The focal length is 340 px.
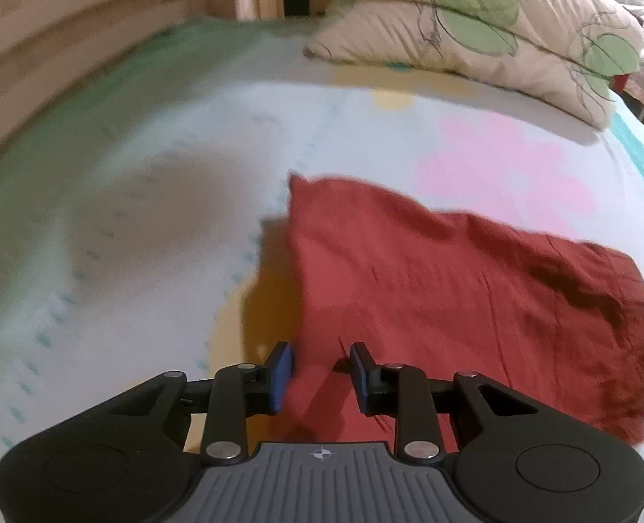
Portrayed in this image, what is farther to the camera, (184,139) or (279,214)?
(184,139)

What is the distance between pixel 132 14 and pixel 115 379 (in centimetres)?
79.9

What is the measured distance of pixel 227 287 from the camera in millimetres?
267

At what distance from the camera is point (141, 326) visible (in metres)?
0.245

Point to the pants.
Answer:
(437, 289)

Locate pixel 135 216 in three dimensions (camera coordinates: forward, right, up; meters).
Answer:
(0.316, -0.196, 0.050)

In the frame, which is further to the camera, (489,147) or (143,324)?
(489,147)

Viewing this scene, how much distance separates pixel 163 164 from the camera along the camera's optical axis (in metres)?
0.364

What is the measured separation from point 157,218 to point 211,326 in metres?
0.140

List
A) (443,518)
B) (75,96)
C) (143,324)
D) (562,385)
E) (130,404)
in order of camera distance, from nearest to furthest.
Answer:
(443,518) < (130,404) < (562,385) < (143,324) < (75,96)

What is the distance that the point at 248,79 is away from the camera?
48.5 centimetres

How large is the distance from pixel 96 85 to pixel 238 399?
76.6cm

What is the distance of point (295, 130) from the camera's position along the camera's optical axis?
39.0 centimetres

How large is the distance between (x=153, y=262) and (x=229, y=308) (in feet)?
0.302

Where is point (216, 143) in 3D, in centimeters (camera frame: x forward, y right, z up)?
(38.2, -12.8, 14.4)

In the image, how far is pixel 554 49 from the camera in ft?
1.202

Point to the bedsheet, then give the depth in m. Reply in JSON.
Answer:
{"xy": [144, 199], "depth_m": 0.330}

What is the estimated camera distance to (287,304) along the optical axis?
0.256 m

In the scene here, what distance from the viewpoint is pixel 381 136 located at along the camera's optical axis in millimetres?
380
